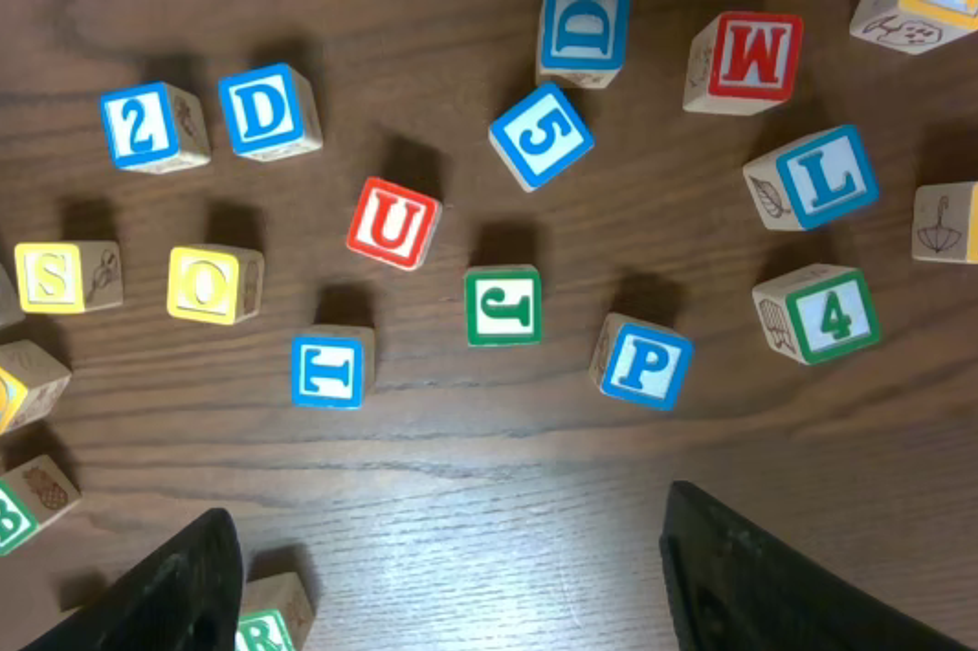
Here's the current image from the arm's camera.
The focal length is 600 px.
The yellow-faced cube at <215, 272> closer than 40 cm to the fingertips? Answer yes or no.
yes
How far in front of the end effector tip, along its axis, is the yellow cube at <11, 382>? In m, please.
around 0.158 m
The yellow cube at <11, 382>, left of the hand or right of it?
left
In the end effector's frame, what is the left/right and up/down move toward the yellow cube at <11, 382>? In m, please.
0.190 m left, 0.061 m down
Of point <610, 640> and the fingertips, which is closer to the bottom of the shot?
point <610, 640>
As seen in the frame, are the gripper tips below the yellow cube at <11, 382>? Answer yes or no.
yes
